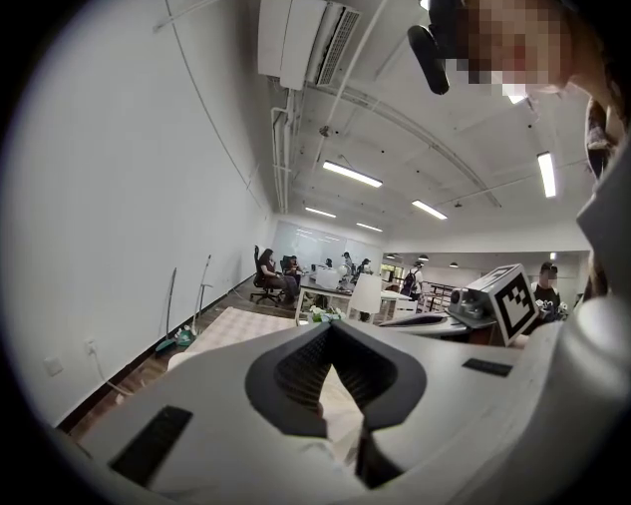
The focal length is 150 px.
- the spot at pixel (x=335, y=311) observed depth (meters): 0.72
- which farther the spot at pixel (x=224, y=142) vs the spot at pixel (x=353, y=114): spot at pixel (x=353, y=114)
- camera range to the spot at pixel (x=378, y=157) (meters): 2.77
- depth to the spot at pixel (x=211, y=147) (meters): 1.16
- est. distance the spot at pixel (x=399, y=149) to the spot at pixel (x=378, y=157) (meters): 0.54
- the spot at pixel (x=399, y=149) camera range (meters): 2.30
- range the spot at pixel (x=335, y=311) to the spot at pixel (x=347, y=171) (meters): 2.48
